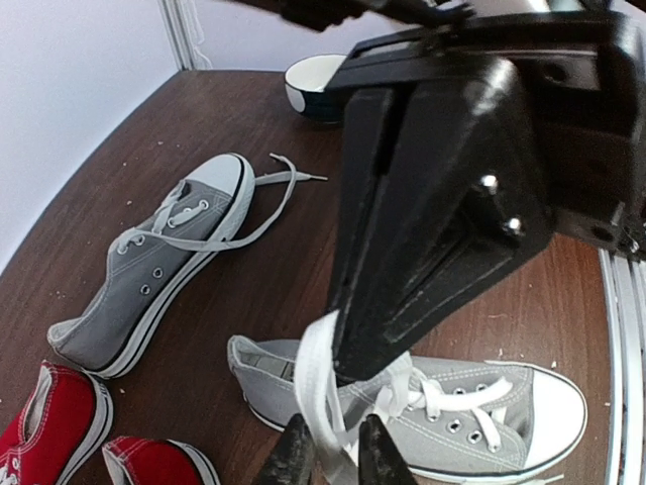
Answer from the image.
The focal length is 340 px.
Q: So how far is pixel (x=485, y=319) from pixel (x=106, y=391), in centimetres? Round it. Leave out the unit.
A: 33
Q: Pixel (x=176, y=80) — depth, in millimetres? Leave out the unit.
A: 538
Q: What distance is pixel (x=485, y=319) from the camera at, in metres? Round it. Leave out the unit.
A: 0.26
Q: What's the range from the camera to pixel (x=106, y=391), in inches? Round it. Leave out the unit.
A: 9
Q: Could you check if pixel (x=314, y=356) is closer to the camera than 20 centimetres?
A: Yes.
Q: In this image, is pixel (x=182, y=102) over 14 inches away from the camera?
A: Yes.
